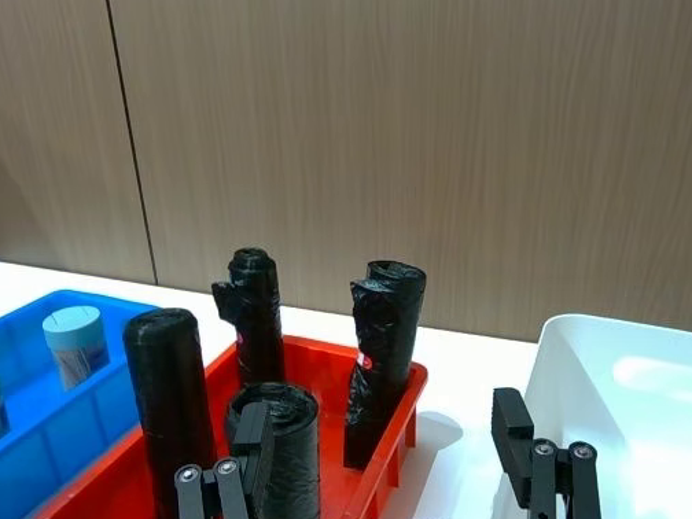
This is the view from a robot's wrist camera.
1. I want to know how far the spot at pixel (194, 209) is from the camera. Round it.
~28 inches
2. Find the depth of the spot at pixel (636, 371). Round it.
~17 inches
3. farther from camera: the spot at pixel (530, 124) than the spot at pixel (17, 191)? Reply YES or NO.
NO
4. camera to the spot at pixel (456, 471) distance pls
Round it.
~17 inches
